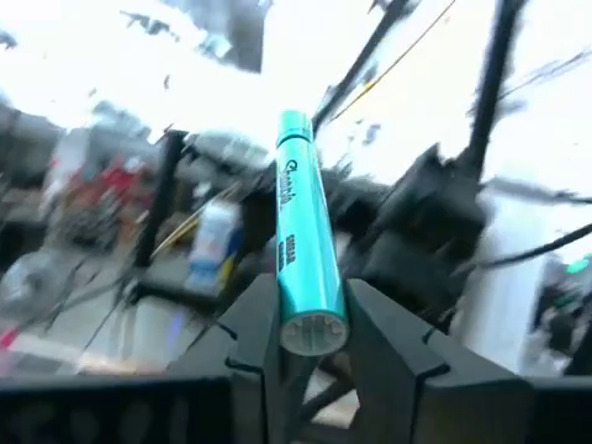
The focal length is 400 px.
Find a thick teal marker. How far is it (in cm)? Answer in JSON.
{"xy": [315, 328], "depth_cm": 9.4}
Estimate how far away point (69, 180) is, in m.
4.004
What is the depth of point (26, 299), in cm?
299.4
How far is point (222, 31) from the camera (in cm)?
370.9
